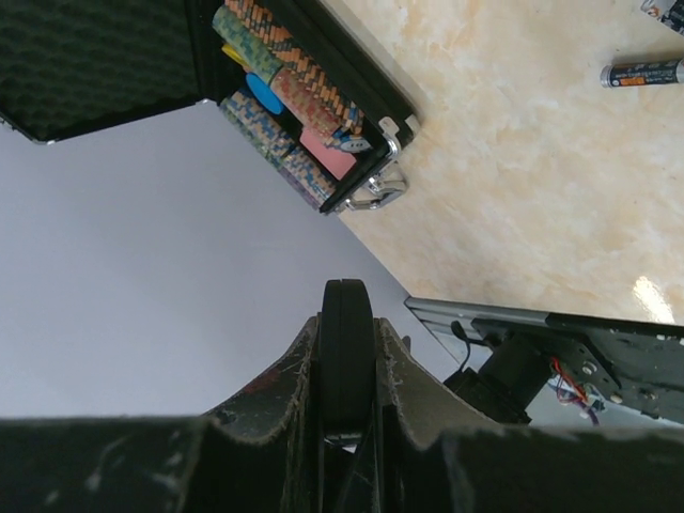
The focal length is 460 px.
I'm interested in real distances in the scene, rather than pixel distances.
point-to-point distance the spot at (471, 105)–the spot at (190, 113)	54 cm
camera depth of the spot at (388, 374)	9 cm
range offset the spot at (190, 113) behind the spot at (471, 105)	42 cm
far object the spot at (465, 182) vs the spot at (156, 372)	The spot at (156, 372)
